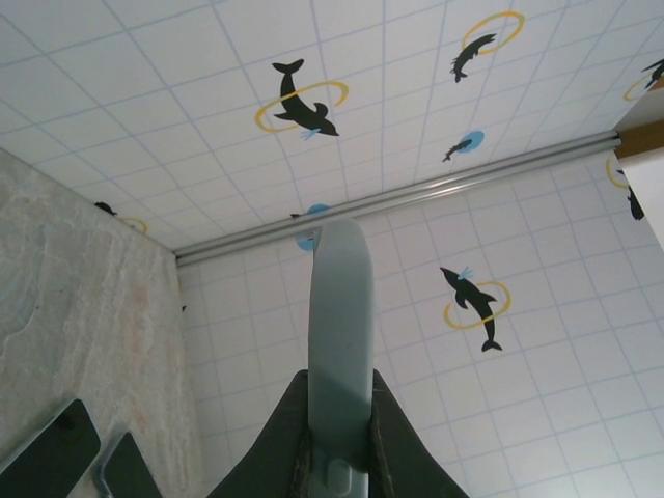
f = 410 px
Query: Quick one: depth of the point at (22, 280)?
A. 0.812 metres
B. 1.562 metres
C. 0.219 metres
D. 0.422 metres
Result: D
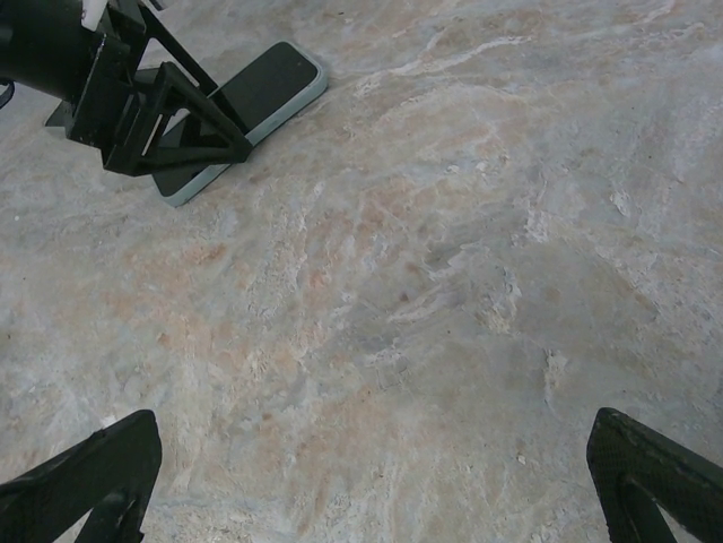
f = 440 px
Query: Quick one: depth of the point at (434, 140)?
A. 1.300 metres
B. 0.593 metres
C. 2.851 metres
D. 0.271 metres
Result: D
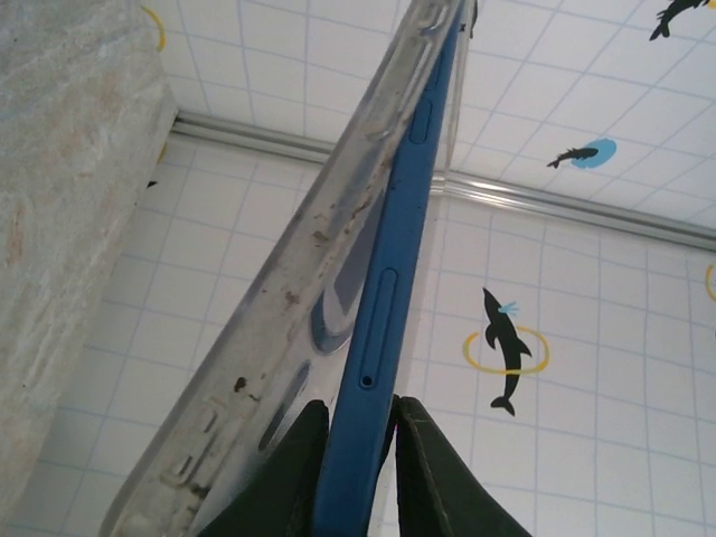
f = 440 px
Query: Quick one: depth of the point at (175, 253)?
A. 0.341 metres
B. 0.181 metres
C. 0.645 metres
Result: C
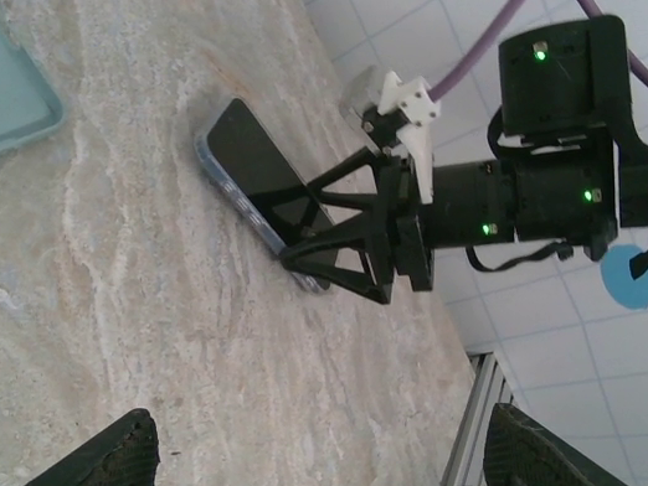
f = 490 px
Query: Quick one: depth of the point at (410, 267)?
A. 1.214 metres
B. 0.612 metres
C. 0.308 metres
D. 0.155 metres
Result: C
